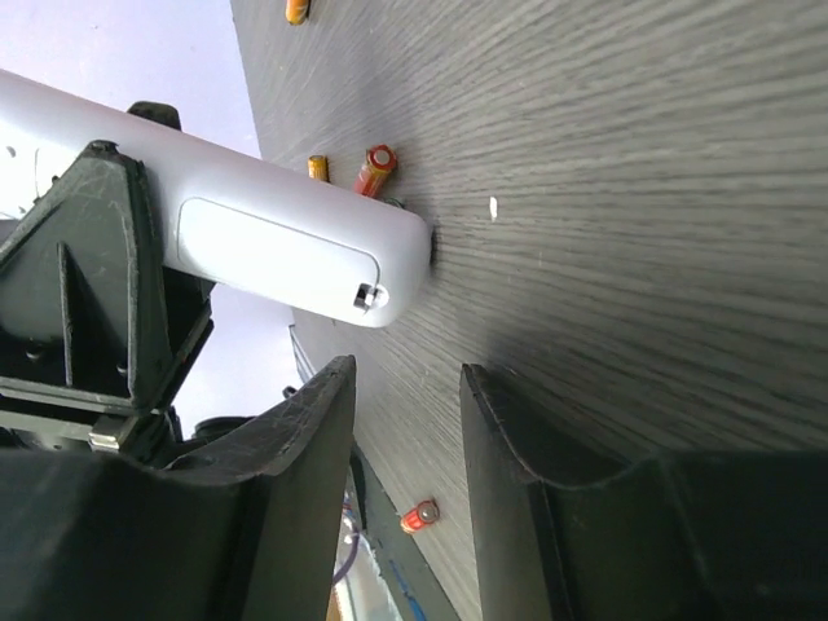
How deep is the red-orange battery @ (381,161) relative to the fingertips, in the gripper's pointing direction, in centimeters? 7 centimeters
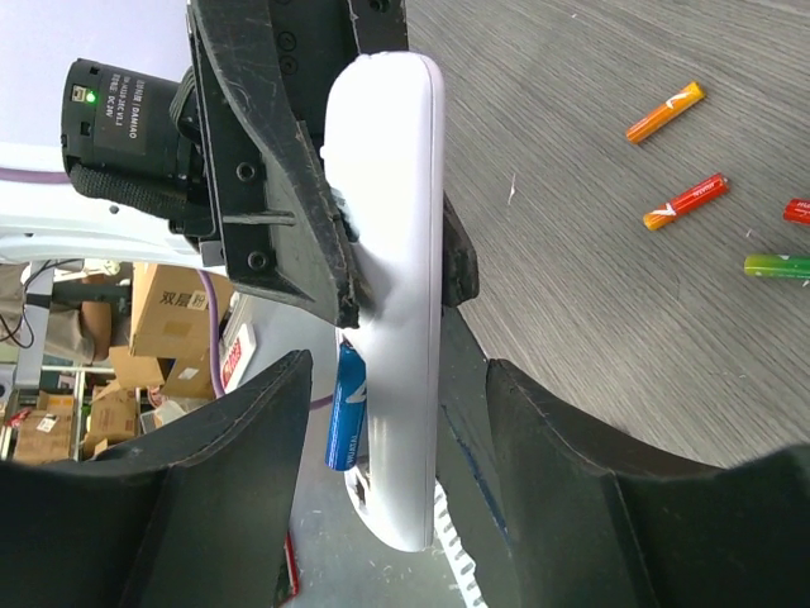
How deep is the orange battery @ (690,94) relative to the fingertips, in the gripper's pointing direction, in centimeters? 17 centimeters
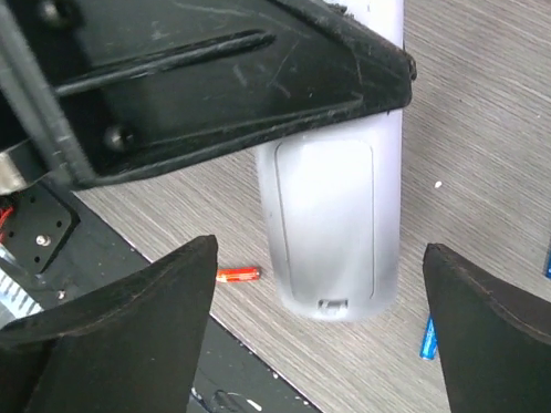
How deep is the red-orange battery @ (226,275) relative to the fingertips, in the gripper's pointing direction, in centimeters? 9 centimeters
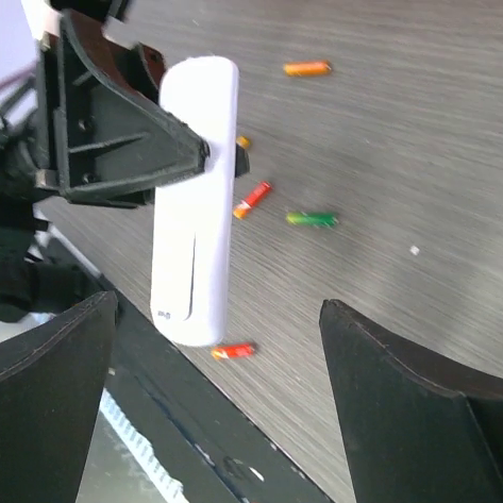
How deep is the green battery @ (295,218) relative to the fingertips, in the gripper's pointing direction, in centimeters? 16 centimeters
